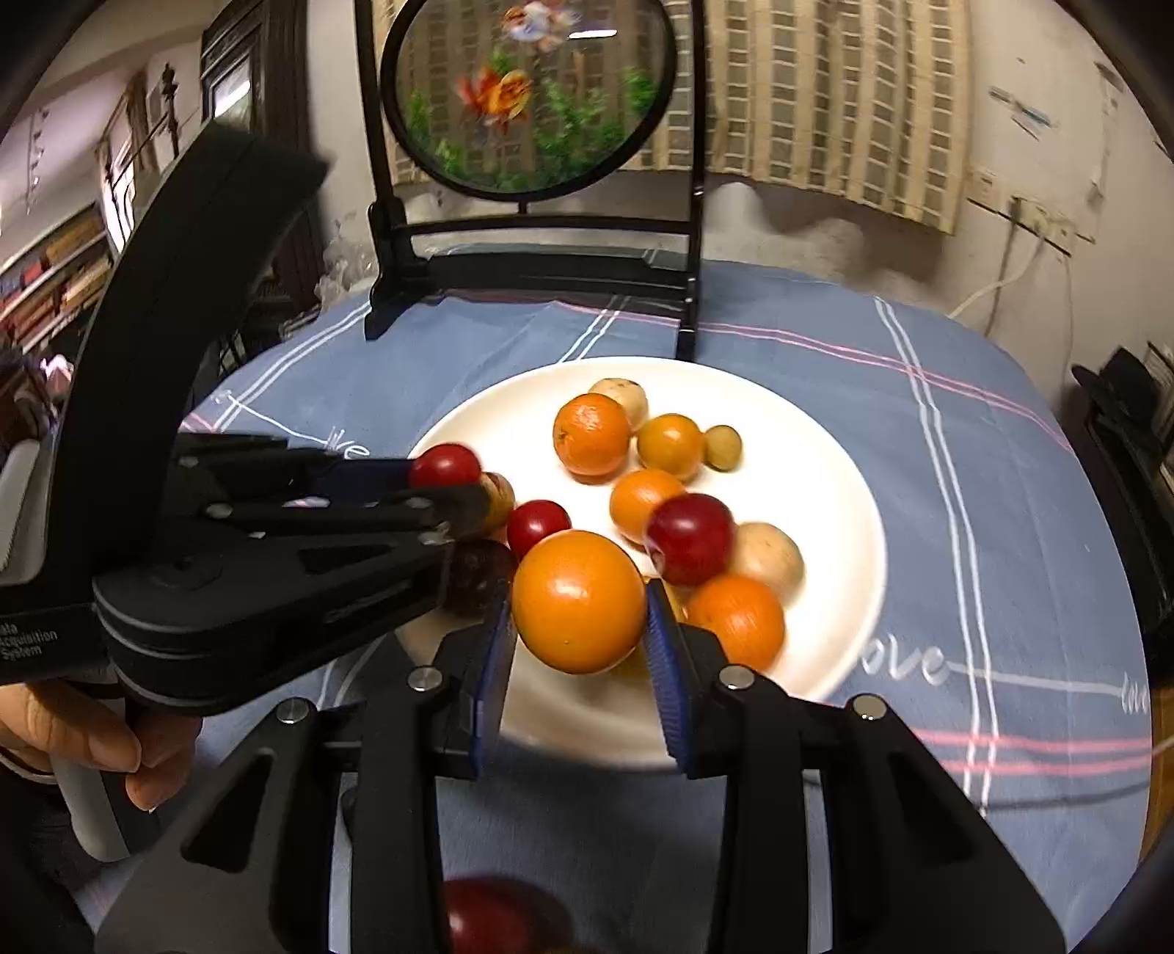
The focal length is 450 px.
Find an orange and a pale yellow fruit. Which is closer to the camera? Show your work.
Orange: pixel (577, 594), depth: about 9.7 cm
Pale yellow fruit: pixel (629, 395), depth: about 27.4 cm
Comparison: 9.7 < 27.4
Closer: orange
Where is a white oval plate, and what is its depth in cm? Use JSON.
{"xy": [797, 481], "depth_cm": 24.1}
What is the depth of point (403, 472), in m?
0.173
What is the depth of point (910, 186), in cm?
55.1
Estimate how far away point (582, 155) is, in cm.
33.7
